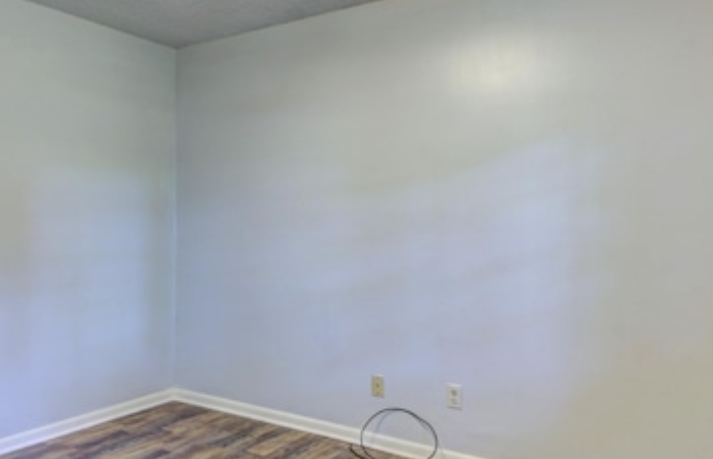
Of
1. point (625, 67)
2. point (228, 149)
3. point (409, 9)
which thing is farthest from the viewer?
point (228, 149)

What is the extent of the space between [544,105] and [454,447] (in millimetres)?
1794

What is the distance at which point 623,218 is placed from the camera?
9.36 ft

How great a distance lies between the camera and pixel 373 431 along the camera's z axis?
11.3 ft

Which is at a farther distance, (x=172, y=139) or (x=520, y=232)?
(x=172, y=139)

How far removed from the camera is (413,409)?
3339 mm

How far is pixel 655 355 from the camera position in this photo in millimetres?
2785

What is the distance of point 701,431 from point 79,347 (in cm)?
326

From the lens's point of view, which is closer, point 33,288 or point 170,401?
point 33,288

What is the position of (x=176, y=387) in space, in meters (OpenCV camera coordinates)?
(-1.31, 1.14, 4.20)

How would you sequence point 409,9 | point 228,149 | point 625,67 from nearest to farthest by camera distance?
point 625,67 < point 409,9 < point 228,149

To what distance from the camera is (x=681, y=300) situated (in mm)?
2742

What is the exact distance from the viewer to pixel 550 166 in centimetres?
300

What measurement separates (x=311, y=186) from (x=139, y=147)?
126 cm

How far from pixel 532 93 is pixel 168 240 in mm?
2574

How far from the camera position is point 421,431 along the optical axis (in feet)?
10.9

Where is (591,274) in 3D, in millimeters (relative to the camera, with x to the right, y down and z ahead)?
(1062, 209, 2915)

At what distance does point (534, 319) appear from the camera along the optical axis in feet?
9.94

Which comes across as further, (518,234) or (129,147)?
(129,147)

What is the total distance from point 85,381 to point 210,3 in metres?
2.41

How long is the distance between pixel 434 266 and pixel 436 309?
226 millimetres

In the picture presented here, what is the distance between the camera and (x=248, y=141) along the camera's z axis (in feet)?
12.9

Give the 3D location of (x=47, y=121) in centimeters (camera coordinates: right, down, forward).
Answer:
(-182, -63, 335)
